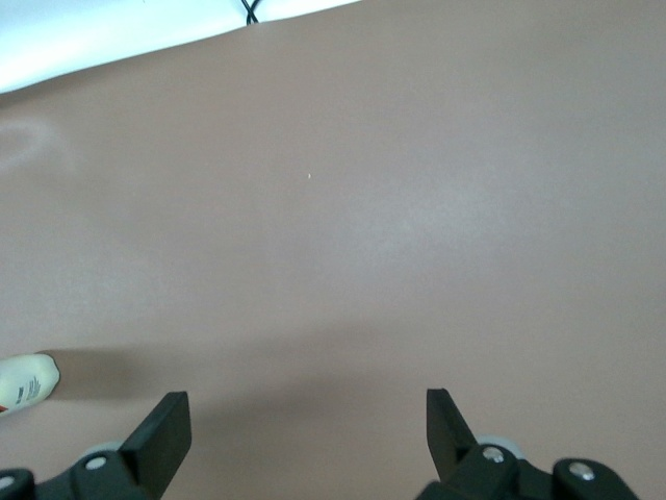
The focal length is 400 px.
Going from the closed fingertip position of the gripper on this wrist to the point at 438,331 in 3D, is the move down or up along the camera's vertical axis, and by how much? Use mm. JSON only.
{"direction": "down", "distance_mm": 49}

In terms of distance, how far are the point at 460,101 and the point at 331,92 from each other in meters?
0.183

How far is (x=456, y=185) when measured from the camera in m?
0.557

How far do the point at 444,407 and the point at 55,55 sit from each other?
743 mm

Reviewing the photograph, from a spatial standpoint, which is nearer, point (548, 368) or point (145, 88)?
point (548, 368)

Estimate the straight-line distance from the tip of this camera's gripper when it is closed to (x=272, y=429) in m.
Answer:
0.447

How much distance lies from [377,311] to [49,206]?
1.700ft

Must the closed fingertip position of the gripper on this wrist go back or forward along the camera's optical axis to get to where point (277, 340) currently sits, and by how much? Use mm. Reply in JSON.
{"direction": "forward", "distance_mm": 403}

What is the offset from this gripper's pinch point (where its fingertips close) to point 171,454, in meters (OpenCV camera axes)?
(-0.043, 0.007, -0.032)

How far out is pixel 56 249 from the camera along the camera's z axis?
0.602 metres

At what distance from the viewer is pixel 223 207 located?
584 millimetres

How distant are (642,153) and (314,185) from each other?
1.467 ft

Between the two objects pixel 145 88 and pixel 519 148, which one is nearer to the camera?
pixel 519 148

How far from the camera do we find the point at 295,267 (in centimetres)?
57.0

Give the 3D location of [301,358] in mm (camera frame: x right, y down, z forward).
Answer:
(-48, 150, 563)

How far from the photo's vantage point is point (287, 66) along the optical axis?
1.926 ft

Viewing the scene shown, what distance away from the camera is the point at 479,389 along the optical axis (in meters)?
0.541

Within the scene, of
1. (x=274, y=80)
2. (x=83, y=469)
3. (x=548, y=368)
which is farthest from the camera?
(x=274, y=80)

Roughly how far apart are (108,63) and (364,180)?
43.6 centimetres

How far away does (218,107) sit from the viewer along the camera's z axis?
1.946 ft

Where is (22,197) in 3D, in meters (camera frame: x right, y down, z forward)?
(-0.480, -0.083, 0.612)

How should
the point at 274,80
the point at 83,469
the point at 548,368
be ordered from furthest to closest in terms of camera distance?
the point at 274,80, the point at 548,368, the point at 83,469

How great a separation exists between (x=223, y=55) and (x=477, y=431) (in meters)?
0.646

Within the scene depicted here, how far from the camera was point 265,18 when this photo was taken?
0.594 m

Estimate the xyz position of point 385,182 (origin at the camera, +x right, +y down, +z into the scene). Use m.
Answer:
(0.070, -0.097, 0.566)

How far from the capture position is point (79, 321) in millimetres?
594
